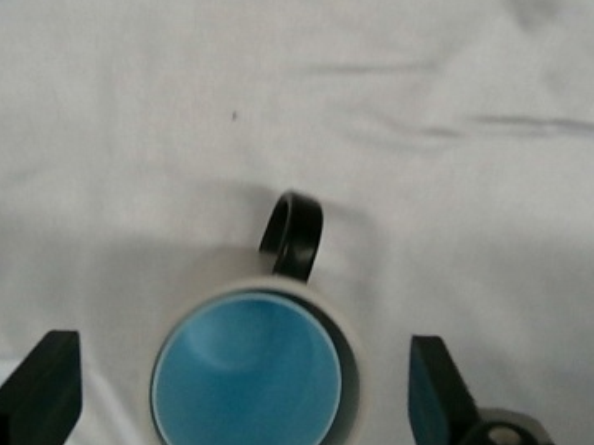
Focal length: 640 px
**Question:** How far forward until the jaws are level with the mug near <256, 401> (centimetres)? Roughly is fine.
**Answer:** 12 centimetres

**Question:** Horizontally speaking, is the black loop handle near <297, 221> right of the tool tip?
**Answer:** yes

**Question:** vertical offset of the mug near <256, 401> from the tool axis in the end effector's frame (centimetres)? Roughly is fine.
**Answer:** down by 7 centimetres

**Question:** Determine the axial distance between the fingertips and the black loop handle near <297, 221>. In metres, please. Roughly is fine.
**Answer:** 0.11 metres

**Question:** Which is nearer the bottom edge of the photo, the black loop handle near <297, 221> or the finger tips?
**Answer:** the finger tips

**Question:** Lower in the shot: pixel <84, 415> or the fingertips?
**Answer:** pixel <84, 415>

